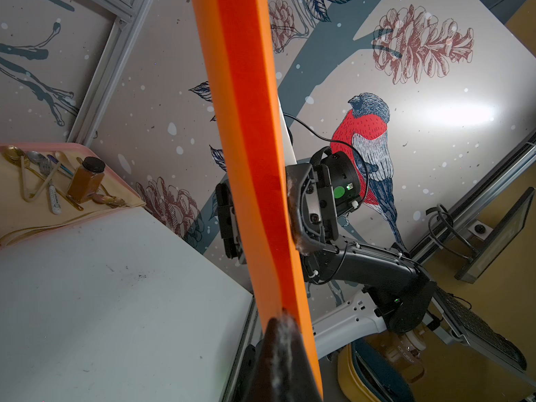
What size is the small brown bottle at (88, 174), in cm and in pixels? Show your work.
Actual span ~ 11.7 cm
Edge pixels: (76, 202), (96, 157)
Span in pixels = sqrt((96 - 76)**2 + (202 - 157)**2) = 49 px
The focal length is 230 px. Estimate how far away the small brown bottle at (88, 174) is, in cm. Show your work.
Depth = focal length * actual span / span in pixels = 230 * 11.7 / 49 = 54.9 cm
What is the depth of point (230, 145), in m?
0.10
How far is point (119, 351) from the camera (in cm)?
41.1
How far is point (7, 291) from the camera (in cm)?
37.3
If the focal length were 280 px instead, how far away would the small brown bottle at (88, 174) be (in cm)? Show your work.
Depth = focal length * actual span / span in pixels = 280 * 11.7 / 49 = 66.9 cm
